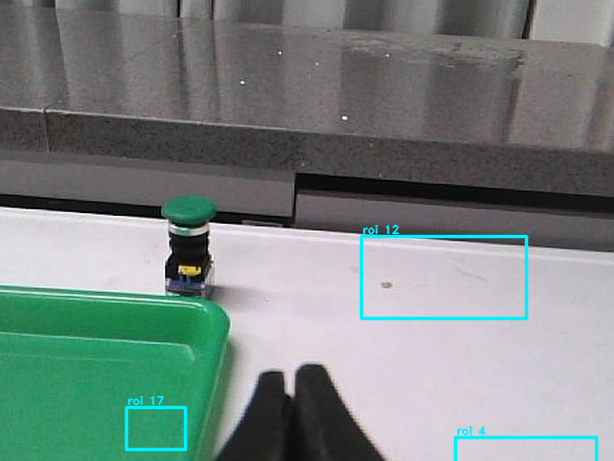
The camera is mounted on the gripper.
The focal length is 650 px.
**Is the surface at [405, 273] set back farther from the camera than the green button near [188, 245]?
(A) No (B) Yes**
(B)

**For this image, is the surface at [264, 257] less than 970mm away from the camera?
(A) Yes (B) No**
(A)

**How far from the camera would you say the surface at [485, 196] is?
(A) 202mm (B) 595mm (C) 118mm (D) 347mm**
(B)

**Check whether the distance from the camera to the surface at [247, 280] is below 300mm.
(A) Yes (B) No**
(B)

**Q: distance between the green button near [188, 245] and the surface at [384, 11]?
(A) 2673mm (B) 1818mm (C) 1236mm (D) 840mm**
(D)

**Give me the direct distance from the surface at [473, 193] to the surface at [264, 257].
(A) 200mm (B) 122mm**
(A)

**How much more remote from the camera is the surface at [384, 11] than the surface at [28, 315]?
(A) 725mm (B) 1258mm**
(A)

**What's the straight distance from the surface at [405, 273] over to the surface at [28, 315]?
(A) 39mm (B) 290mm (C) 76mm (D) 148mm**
(B)

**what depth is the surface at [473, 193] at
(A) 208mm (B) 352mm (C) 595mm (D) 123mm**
(C)

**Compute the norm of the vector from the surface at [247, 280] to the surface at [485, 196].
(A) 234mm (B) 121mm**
(A)

